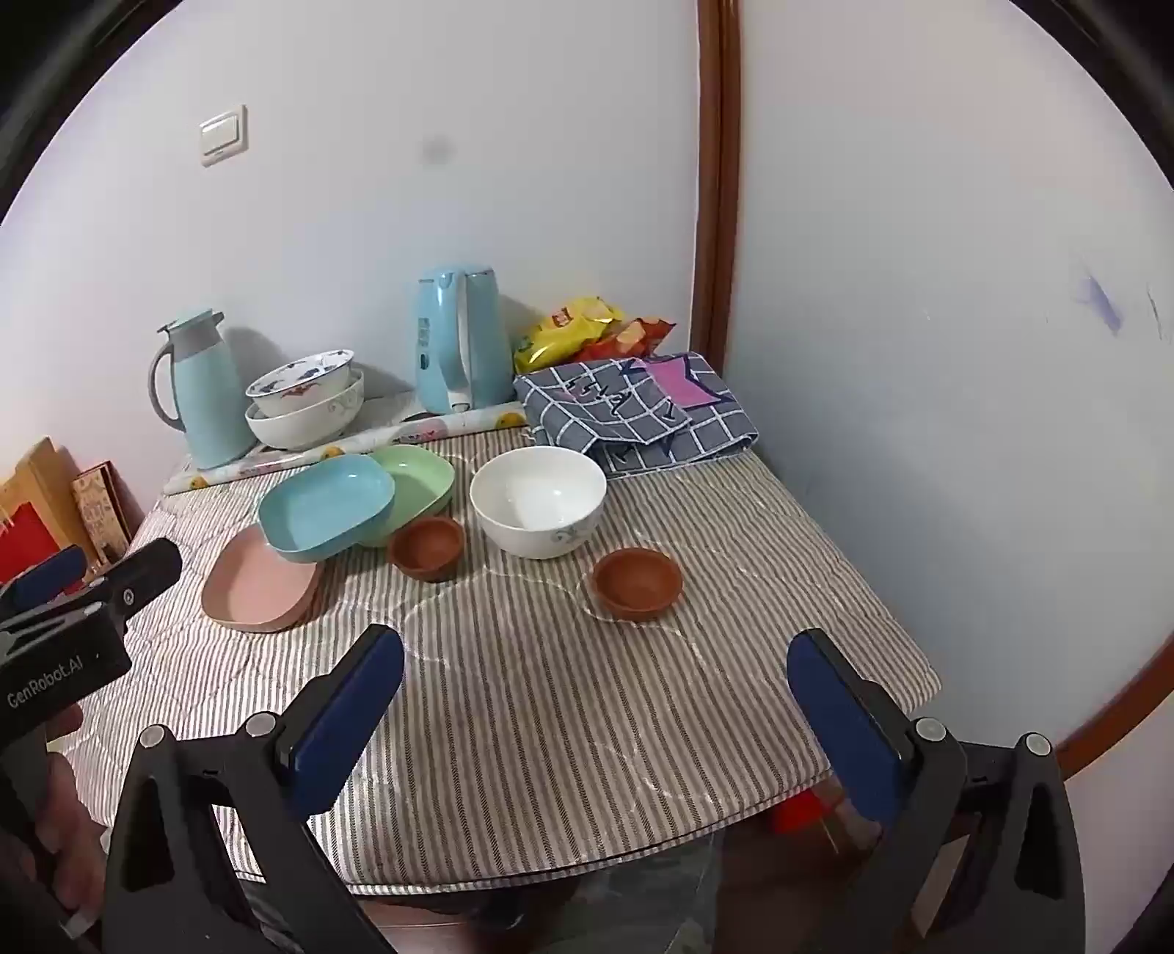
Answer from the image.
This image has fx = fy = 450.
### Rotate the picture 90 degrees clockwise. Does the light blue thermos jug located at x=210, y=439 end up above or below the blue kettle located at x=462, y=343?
above

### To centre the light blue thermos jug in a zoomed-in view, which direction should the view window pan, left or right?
left

